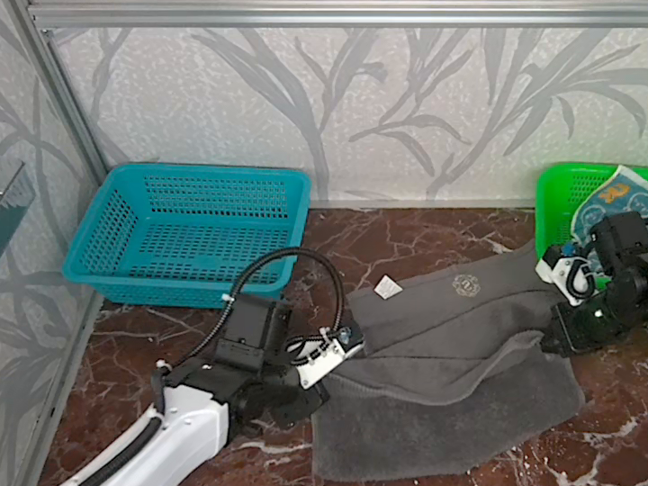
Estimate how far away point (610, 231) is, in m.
0.784
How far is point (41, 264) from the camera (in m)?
1.040
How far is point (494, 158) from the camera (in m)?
1.209
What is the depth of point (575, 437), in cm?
94.9
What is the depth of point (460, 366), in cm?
97.4
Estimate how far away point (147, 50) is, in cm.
103.0
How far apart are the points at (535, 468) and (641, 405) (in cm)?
19.3
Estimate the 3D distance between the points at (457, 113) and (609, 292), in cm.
47.7
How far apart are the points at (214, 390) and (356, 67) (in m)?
0.635
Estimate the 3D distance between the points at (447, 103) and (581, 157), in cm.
27.7
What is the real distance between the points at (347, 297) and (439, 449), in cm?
30.9
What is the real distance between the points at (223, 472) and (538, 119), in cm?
76.1
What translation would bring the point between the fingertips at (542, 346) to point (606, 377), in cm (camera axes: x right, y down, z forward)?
11.6, 5.8, 8.8
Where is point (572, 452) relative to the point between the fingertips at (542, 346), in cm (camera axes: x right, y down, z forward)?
4.6, 15.0, 1.3
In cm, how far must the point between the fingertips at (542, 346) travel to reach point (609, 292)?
16.4
